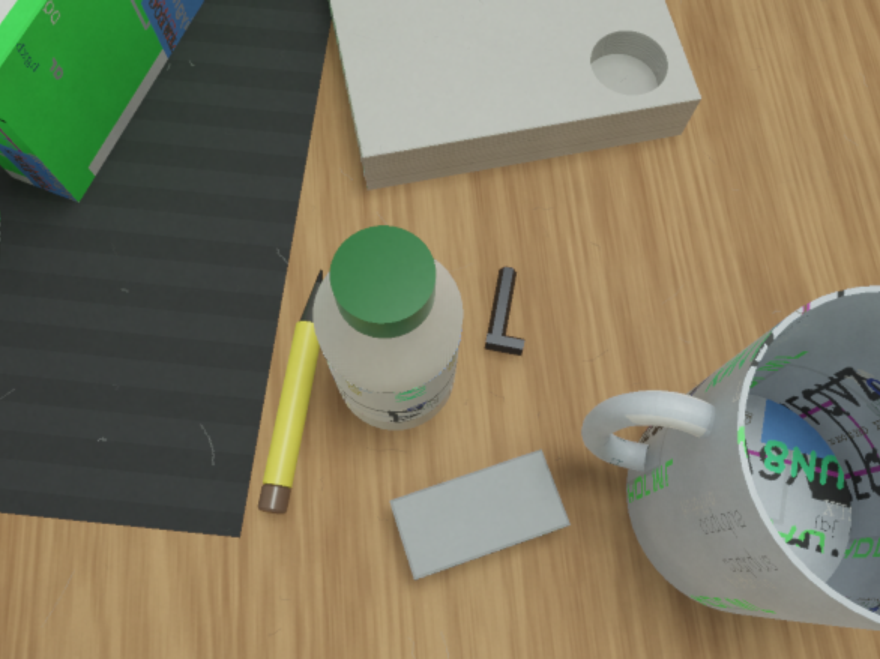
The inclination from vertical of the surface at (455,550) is 90 degrees.
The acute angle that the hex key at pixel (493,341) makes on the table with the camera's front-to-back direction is 8 degrees.
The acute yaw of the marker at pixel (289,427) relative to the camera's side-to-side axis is 82 degrees.
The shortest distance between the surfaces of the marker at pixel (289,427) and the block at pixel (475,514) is 3.9 centimeters.
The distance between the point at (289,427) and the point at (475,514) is 7.9 centimeters.
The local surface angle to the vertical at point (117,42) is 0 degrees.
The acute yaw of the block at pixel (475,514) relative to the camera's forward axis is 68 degrees.
